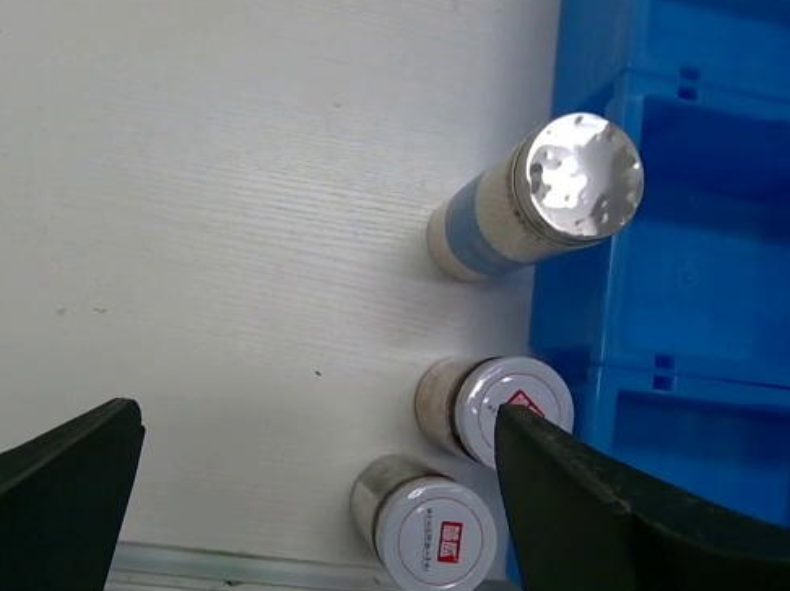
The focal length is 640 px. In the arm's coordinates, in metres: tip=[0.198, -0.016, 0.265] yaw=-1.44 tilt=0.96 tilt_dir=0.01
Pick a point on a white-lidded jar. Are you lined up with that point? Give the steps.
White-lidded jar: pixel (431, 530)
Going straight down, the gripper lands at: (261, 397)
Offset right in the picture ≈ 0.081 m
Offset up in the picture ≈ -0.065 m
Picture right, in the arm's axes = (cos(yaw), sin(yaw)) = (cos(-1.44), sin(-1.44)) = (0.130, -0.991)
Picture up, in the arm's axes = (-sin(yaw), cos(yaw)) = (0.991, 0.130)
Move = offset right × picture right + offset up × picture up = 0.081 × (0.130, -0.991) + (-0.065) × (0.991, 0.130) = (-0.054, -0.089) m
Target = tip + move = (0.198, -0.016) + (-0.054, -0.089) = (0.144, -0.105) m
Distance to move = √((-0.054)² + (-0.089)²) = 0.104 m
Lined up (within 0.02 m)? 0.104 ≥ 0.02, so no
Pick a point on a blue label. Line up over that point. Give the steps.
Blue label: pixel (467, 241)
Going straight down, the gripper lands at: (261, 397)
Offset right in the picture ≈ 0.109 m
Offset up in the picture ≈ 0.087 m
Picture right, in the arm's axes = (cos(yaw), sin(yaw)) = (cos(-1.44), sin(-1.44)) = (0.130, -0.991)
Picture up, in the arm's axes = (-sin(yaw), cos(yaw)) = (0.991, 0.130)
Move = offset right × picture right + offset up × picture up = 0.109 × (0.130, -0.991) + 0.087 × (0.991, 0.130) = (0.100, -0.097) m
Target = tip + move = (0.198, -0.016) + (0.100, -0.097) = (0.298, -0.113) m
Distance to move = √(0.100² + (-0.097)²) = 0.139 m
Lined up already (within 0.02 m)? 0.139 ≥ 0.02, so no
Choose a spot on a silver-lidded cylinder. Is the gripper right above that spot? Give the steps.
Silver-lidded cylinder: pixel (568, 189)
Going straight down, the gripper lands at: (261, 397)
Offset right in the picture ≈ 0.124 m
Offset up in the picture ≈ 0.093 m
Picture right, in the arm's axes = (cos(yaw), sin(yaw)) = (cos(-1.44), sin(-1.44)) = (0.130, -0.991)
Picture up, in the arm's axes = (-sin(yaw), cos(yaw)) = (0.991, 0.130)
Move = offset right × picture right + offset up × picture up = 0.124 × (0.130, -0.991) + 0.093 × (0.991, 0.130) = (0.108, -0.111) m
Target = tip + move = (0.198, -0.016) + (0.108, -0.111) = (0.306, -0.127) m
Distance to move = √(0.108² + (-0.111)²) = 0.155 m
Lined up (within 0.02 m)? 0.155 ≥ 0.02, so no
